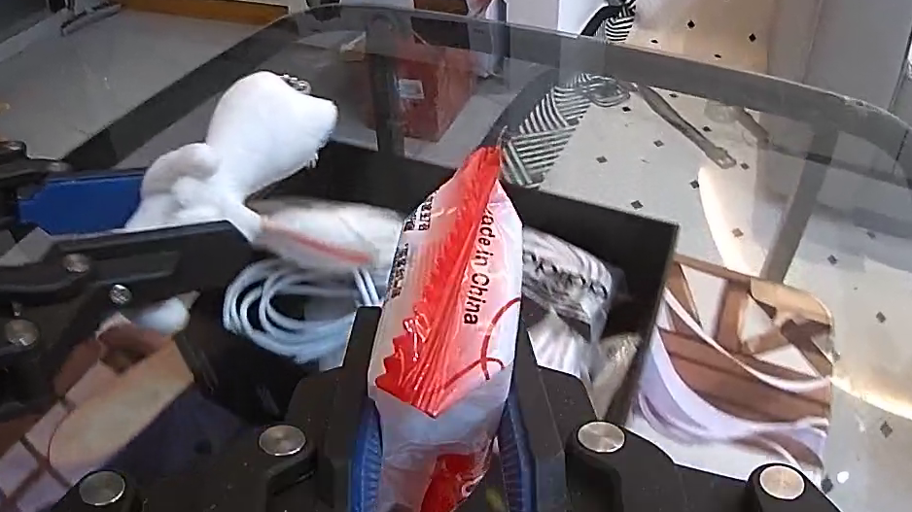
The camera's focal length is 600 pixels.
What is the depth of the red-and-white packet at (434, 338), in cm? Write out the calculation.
Physical span ≈ 2.1 cm
Endpoints: (378, 331), (513, 350)
Apparent span = √((513 − 378)² + (350 − 331)²) = 136 px
Distance = focal length × physical span / apparent span = 600 × 2.1 / 136 = 9.3 cm
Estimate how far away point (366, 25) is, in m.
0.629
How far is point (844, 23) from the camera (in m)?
0.784
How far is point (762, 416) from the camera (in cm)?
22.8
